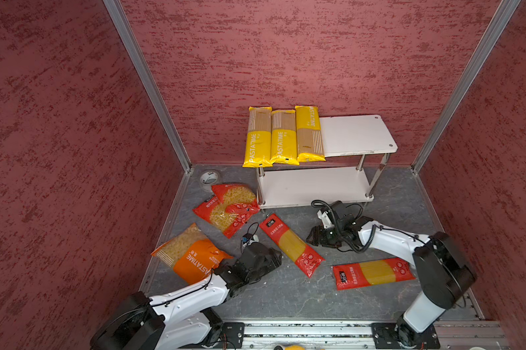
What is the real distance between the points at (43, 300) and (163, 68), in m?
0.785
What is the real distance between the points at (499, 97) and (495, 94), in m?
0.015
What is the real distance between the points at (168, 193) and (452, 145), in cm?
125.4
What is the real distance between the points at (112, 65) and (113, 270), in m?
0.644
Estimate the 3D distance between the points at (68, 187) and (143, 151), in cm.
33.6
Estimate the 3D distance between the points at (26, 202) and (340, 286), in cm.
86.0
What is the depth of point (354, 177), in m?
1.135
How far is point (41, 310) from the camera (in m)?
0.540
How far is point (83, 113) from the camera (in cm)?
64.4
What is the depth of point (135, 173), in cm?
85.9
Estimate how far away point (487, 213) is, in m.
0.828
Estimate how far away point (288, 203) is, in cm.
100.5
